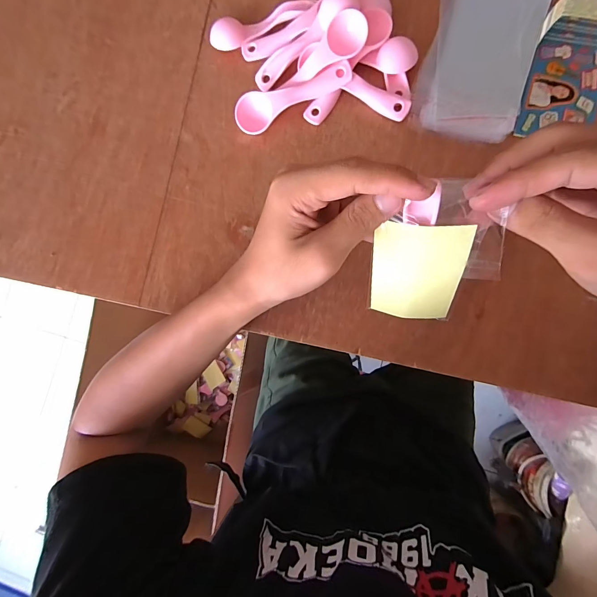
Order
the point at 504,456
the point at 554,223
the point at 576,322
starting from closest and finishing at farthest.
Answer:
the point at 554,223 < the point at 576,322 < the point at 504,456

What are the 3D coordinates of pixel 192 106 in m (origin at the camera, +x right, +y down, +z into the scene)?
(-0.112, -0.201, 0.351)

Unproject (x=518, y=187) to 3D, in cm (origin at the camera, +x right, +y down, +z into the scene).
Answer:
(11.0, -5.5, 16.3)

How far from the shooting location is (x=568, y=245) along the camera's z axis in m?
0.162

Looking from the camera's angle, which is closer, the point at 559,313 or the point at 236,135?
the point at 559,313

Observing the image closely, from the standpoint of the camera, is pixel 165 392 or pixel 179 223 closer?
pixel 165 392

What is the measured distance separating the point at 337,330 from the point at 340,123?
0.204 metres

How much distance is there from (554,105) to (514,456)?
1.079 m

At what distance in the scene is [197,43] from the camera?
0.360 meters

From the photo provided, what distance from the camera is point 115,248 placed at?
1.140ft

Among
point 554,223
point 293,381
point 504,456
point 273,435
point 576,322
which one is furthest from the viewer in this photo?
point 504,456

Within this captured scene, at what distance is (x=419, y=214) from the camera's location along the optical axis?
198mm

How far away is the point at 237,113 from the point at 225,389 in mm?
935

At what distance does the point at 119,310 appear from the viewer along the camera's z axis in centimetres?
83.1

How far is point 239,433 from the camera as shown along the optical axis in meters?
0.756

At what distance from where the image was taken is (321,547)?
0.286 meters

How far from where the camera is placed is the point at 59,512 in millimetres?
258

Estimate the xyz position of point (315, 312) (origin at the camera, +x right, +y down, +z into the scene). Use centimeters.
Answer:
(1.6, 1.4, 31.0)

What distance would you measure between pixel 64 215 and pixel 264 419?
1.267 ft

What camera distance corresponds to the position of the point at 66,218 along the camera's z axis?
36.1cm

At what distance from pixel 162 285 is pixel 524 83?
38.9 cm

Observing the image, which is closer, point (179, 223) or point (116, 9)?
point (179, 223)

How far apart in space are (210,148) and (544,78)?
322 mm
